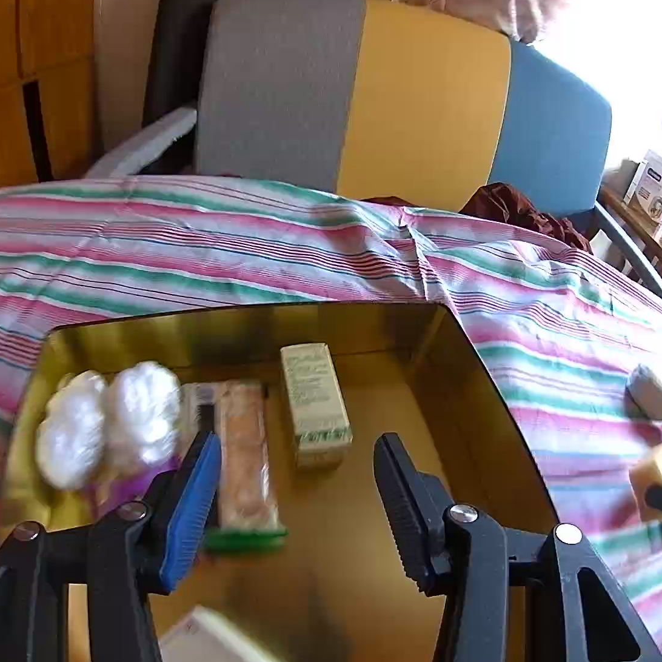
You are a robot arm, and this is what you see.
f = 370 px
Give the pixel coordinates of the chair.
359,93
Quick question, how long is the pale green carton, in inches? Round it.
3
